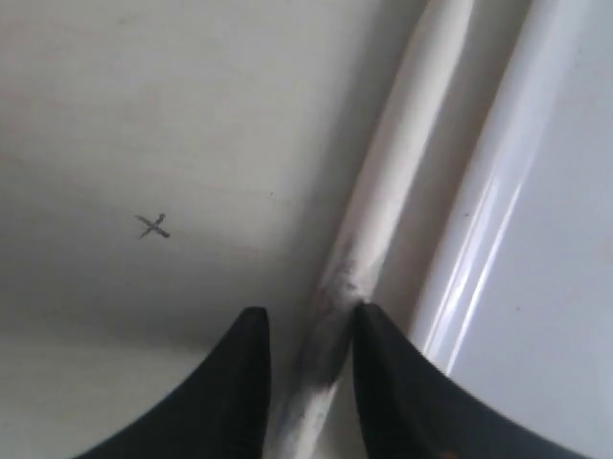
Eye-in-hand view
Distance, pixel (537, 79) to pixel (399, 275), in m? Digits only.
0.068

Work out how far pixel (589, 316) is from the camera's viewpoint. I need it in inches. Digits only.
5.6

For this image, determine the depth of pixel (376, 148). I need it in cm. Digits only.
13.3

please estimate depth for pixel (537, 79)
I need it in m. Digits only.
0.135

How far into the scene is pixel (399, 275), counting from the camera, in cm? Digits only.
14.0

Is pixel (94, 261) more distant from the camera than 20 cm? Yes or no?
no

